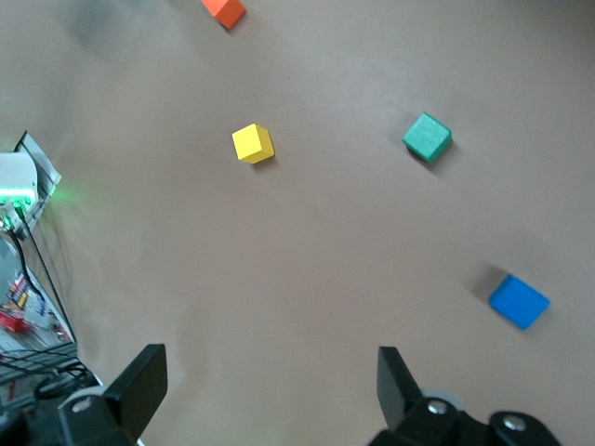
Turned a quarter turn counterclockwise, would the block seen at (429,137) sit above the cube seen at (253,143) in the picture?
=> yes
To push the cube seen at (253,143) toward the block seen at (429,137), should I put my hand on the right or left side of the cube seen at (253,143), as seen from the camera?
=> left
